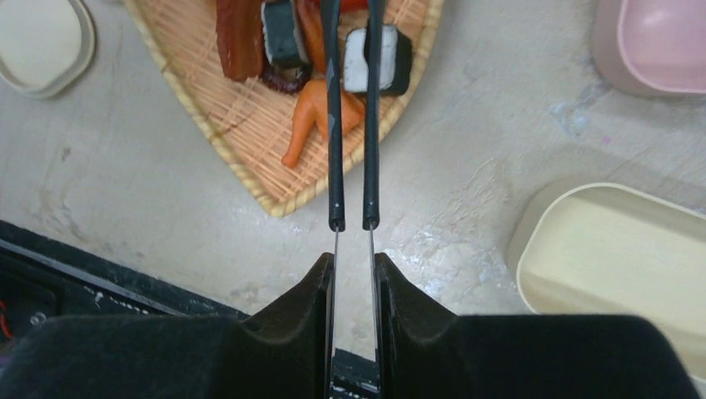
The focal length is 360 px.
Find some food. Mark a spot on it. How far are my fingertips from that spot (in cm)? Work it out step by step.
Where the fingertips would meet: pixel (355, 268), depth ≈ 14.8 cm
Food: pixel (239, 22), depth ≈ 23.0 cm
Forward = object depth − fingertip depth = 23.0 − 14.8 = 8.2 cm
Right of the fingertips ≈ -7.5 cm
Down from the fingertips ≈ -14.3 cm
Total distance = √(forward² + right² + down²) = √(8.2² + (-7.5)² + (-14.3)²) = 18.1 cm
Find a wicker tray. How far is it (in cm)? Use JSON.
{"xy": [241, 112], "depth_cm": 27.8}
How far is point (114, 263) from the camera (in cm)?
35.4
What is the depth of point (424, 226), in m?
0.292
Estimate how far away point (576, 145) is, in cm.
26.0
